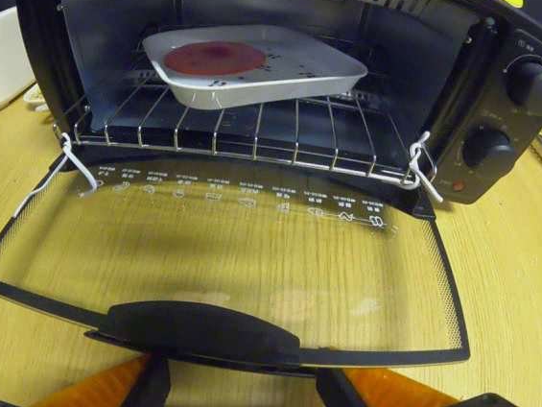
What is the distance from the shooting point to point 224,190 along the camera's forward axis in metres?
0.22

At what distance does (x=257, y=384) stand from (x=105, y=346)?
3.26 inches

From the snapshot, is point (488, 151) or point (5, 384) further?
point (488, 151)

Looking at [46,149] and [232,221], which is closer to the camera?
[232,221]

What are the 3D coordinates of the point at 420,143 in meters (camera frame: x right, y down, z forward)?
(0.092, -0.044, 0.175)

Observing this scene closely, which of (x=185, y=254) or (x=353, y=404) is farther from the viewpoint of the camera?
(x=185, y=254)

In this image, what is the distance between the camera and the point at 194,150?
0.595 ft

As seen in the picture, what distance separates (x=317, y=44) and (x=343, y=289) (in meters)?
0.23

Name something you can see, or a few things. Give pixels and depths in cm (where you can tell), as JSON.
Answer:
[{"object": "wire rack", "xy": [238, 130]}, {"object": "white square dish", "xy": [294, 77], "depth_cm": 19.6}, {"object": "black toaster oven", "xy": [487, 111], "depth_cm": 14.4}]

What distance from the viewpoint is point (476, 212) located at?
9.65 inches

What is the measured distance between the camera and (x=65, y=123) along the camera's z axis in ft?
0.55

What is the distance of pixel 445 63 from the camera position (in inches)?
5.70

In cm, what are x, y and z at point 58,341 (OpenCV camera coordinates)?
(-11.4, 8.4, 12.6)

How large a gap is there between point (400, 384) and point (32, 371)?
0.601 ft

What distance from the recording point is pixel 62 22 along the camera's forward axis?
0.12 metres

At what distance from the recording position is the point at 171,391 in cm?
12.1

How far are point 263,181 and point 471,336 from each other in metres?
0.19

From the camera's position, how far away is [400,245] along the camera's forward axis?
201 millimetres
